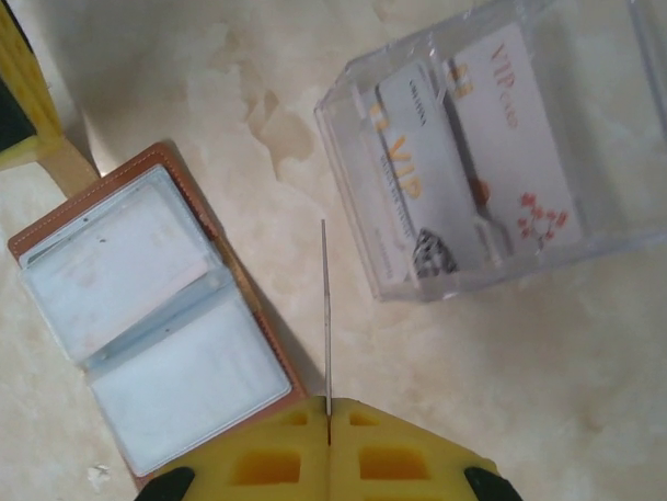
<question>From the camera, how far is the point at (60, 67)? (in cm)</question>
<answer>22.7</answer>
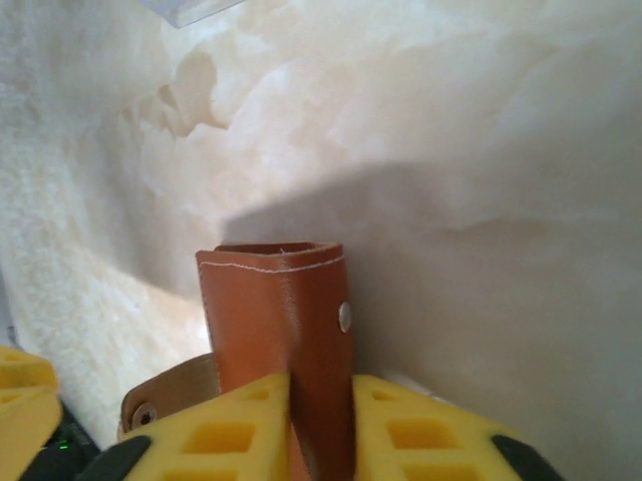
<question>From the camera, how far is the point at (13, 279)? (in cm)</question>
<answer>46.9</answer>
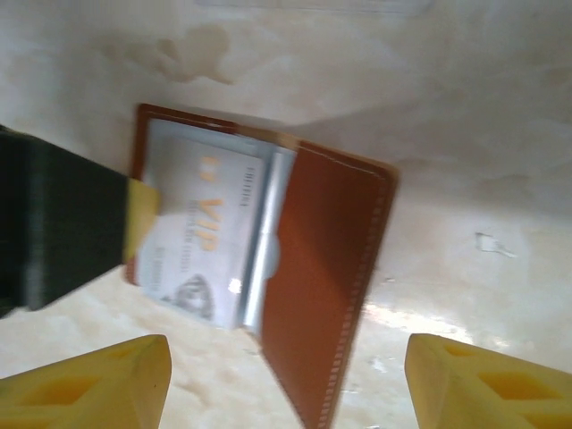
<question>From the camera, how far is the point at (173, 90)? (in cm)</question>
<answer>17.9</answer>
